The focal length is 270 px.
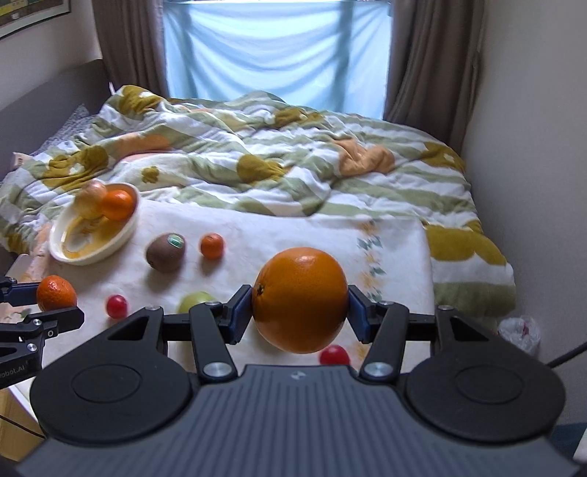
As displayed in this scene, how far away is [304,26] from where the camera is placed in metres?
1.142

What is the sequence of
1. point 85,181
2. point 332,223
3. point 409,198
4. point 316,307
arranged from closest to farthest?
point 316,307
point 332,223
point 409,198
point 85,181

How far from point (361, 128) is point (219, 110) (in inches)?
24.18

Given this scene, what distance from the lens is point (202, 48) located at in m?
1.277

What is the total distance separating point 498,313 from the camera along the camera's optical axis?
16.89 inches

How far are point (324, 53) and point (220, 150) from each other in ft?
2.792

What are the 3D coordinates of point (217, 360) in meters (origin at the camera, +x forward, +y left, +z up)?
(0.061, 0.020, -0.034)

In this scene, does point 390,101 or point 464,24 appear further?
point 390,101

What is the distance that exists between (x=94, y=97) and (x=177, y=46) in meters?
0.595

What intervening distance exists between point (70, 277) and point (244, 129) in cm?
87.8

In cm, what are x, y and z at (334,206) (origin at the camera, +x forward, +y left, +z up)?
(73.4, -10.4, 5.1)

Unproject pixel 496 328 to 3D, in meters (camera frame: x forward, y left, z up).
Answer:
(0.508, -0.495, -0.254)

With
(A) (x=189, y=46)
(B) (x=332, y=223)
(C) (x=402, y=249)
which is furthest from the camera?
(A) (x=189, y=46)

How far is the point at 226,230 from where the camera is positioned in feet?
1.303

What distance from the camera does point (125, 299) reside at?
11.24 inches

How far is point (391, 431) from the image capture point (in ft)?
0.122

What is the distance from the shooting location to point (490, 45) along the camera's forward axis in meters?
0.743

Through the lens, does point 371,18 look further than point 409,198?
Yes

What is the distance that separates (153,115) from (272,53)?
0.748 metres

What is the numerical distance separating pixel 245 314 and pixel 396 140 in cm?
106.4

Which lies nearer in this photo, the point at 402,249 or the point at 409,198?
the point at 402,249

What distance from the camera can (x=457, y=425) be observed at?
0.112ft

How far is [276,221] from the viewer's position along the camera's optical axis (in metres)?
0.425
